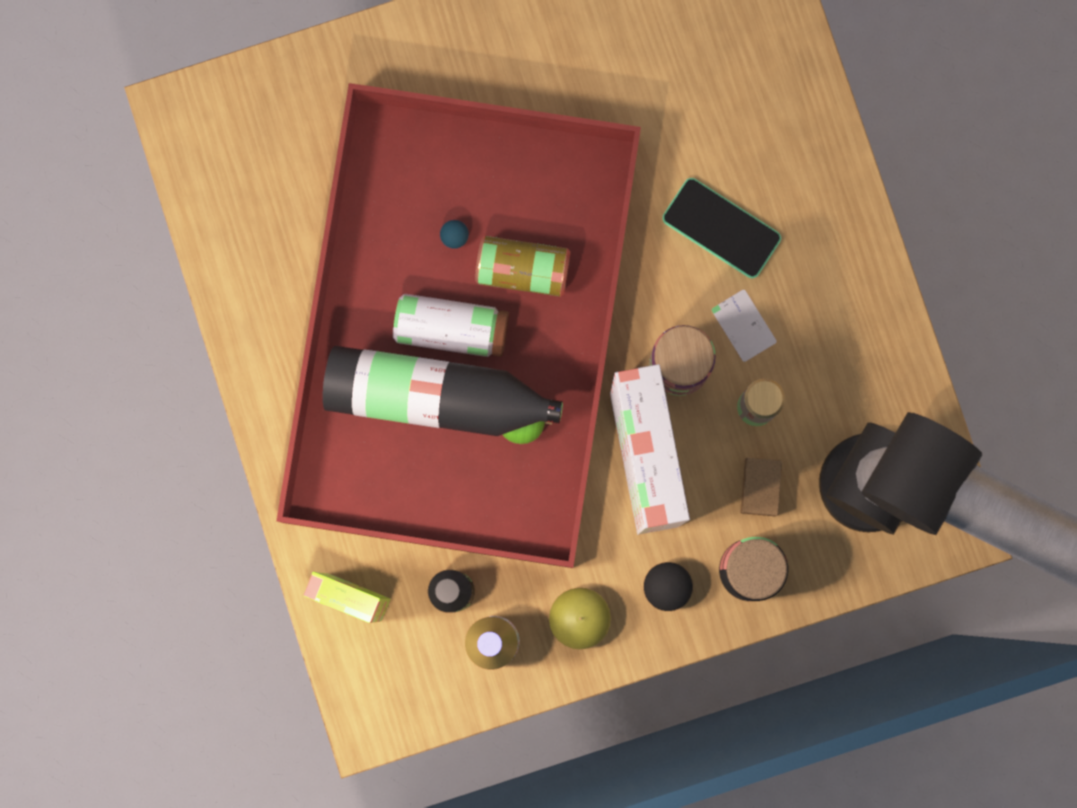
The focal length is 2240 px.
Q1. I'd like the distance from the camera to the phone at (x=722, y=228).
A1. 3.07 meters

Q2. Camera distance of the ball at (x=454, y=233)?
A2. 3.04 meters

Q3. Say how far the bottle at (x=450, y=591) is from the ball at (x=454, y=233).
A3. 0.50 meters

